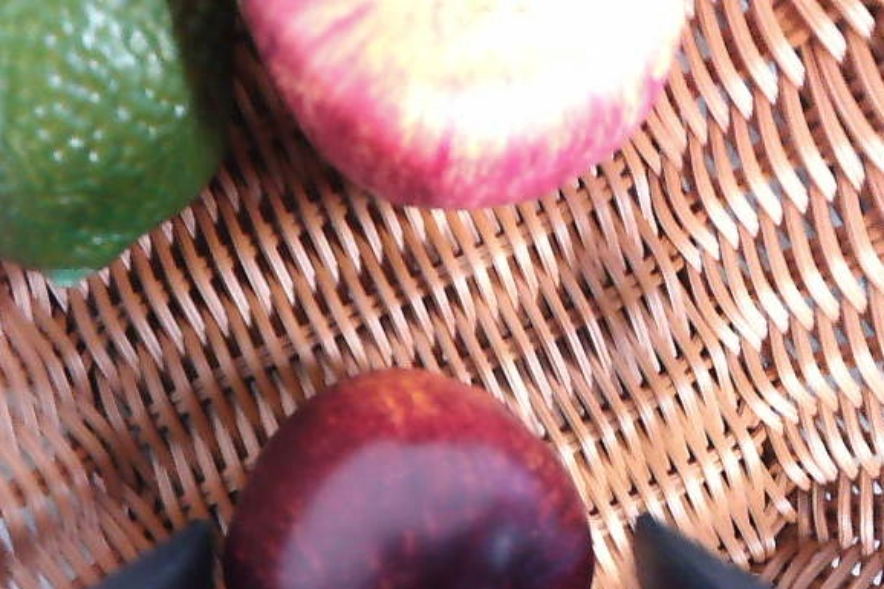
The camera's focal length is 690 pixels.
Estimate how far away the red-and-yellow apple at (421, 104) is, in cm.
10.0
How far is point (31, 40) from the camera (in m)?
0.097
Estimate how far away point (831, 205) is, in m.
0.126
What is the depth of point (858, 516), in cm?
15.0
